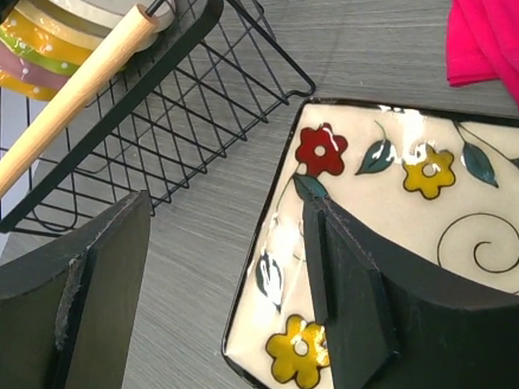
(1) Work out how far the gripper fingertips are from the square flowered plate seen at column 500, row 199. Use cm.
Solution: 19 centimeters
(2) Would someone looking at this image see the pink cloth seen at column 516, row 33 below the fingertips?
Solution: No
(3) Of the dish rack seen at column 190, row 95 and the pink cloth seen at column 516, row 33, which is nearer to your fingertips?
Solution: The pink cloth
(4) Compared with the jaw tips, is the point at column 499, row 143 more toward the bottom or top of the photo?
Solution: Top
